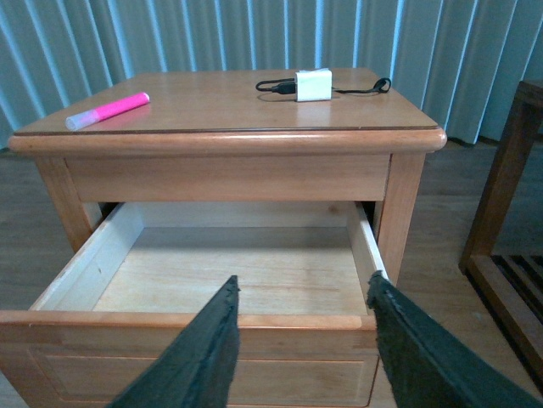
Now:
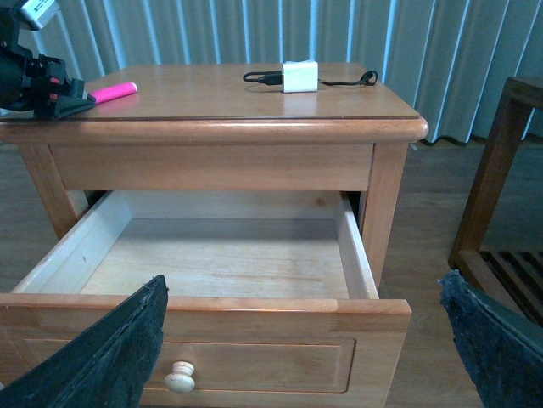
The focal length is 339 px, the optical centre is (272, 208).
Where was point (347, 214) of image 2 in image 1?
[362, 223]
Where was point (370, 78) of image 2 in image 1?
[383, 86]
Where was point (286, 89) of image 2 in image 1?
[299, 98]
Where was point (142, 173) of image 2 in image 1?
[158, 185]
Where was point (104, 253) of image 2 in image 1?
[118, 264]
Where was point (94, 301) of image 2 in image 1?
[116, 318]
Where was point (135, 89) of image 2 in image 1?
[147, 100]
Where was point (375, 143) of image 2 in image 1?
[392, 153]
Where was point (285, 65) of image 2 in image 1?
[298, 73]
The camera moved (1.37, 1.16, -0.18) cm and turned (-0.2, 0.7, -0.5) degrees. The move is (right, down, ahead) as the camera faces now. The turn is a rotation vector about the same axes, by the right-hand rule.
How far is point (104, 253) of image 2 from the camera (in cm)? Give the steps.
Same point in image 1: (118, 264)
Lens distortion: small
Without the rotation = (118, 264) rotated by (0.2, -0.7, 0.5) degrees = (113, 262)
Disparity in x = 113 - 104 = 9 px, too small to triangulate
Estimated depth ≈ 47.4 cm
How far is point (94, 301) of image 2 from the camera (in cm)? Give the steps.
Same point in image 1: (116, 318)
Lens distortion: small
Without the rotation = (116, 318) rotated by (0.2, -0.7, 0.5) degrees = (110, 316)
Disparity in x = 110 - 94 = 16 px
Pixels from centre = 110 - 272 = -162 px
Depth = (focal length · move right - pixels from centre · move ahead) / disparity = (339 · 1.37 - (-162) · (-0.18)) / 16 = (464.43 - 29.16) / 16 = 435.27 / 16 = 27.2 cm
